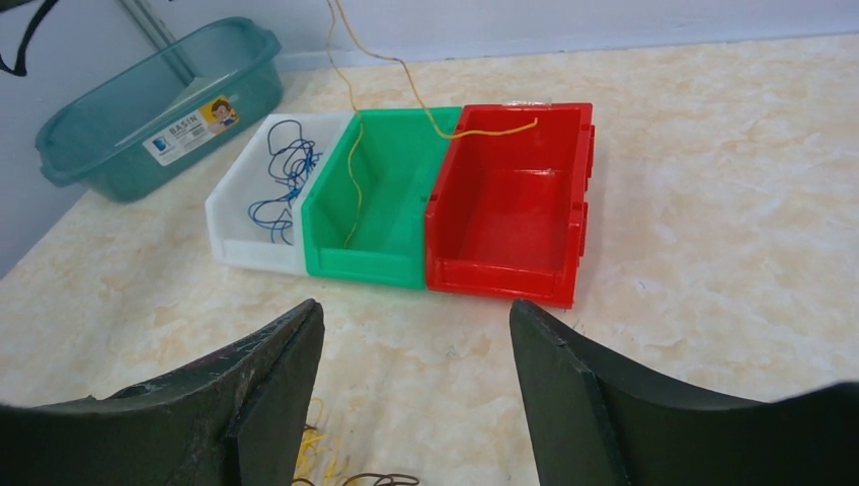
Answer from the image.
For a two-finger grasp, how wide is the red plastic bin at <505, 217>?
0.120 metres.

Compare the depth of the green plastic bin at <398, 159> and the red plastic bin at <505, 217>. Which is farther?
The green plastic bin.

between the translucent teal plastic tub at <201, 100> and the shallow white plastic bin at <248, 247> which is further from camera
The translucent teal plastic tub.

